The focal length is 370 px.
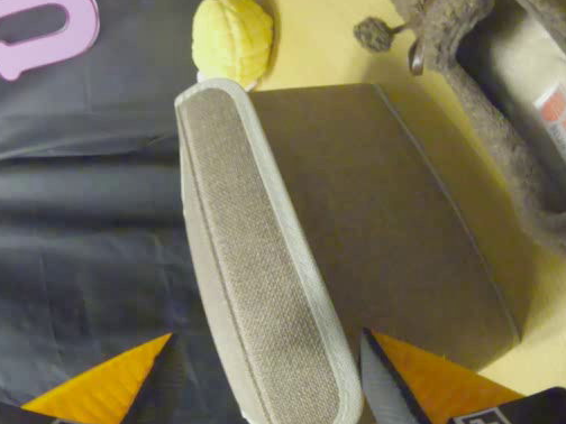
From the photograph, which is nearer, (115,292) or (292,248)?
(292,248)

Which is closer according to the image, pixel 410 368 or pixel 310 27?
pixel 410 368

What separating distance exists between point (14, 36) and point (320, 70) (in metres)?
0.763

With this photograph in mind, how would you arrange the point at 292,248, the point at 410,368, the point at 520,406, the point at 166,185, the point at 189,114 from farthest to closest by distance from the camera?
the point at 166,185
the point at 189,114
the point at 292,248
the point at 410,368
the point at 520,406

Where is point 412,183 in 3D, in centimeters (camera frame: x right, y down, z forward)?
(9.1, -2.2, 24.6)

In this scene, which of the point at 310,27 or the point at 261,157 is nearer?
the point at 261,157

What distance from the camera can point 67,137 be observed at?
3.105 ft

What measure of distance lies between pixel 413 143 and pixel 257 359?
0.702ft

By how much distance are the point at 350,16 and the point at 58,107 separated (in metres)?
0.875

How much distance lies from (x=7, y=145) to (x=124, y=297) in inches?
25.30

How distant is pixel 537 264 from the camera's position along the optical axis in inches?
7.90

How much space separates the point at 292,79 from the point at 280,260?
39.0 centimetres

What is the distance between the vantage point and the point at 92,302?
2.870 feet

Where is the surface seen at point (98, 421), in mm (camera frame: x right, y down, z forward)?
(-48, 64, 73)

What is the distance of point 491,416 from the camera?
0.215ft

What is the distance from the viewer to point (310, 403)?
13.7 centimetres

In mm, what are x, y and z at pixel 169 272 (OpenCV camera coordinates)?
(-309, 190, 961)

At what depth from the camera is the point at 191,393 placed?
0.825m

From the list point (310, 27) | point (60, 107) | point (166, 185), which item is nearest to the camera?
point (310, 27)

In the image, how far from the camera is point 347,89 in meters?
0.285

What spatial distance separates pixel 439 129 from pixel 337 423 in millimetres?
237

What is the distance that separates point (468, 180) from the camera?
0.243 meters

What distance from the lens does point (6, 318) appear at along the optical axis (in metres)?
0.775
